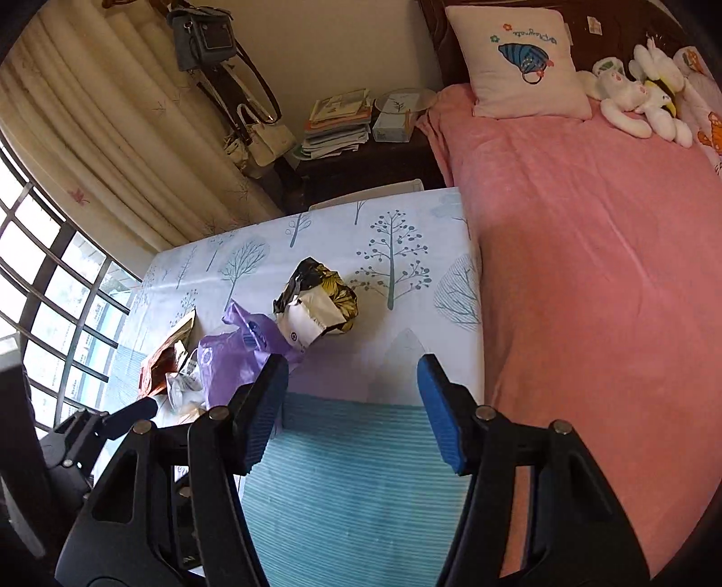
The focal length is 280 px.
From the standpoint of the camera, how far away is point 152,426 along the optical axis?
6.2cm

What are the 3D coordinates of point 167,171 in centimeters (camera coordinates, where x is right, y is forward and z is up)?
(-48.1, 55.2, 28.7)

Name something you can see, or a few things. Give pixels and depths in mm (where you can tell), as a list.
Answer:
- pink bed (587,271): 306 mm
- pillow (519,63)
- purple bag (230,361): 222 mm
- gold wrapper (316,307): 233 mm

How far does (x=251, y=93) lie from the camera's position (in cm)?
74.8

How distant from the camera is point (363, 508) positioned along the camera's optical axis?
0.167 meters

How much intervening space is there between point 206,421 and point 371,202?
1.060 ft

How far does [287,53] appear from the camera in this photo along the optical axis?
757 mm

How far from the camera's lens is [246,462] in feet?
0.209

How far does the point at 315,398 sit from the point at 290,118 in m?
1.088

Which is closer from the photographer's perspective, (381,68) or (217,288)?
(217,288)

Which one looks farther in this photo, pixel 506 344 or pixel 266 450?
pixel 506 344

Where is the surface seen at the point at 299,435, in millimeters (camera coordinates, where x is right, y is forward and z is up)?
(-50, 221, -139)

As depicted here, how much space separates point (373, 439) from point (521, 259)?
0.329 m

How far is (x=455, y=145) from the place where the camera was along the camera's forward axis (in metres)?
0.588

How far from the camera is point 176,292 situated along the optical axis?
426 mm

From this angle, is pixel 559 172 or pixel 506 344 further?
pixel 559 172

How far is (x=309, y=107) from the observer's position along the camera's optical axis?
3.115 ft

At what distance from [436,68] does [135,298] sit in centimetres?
118.9
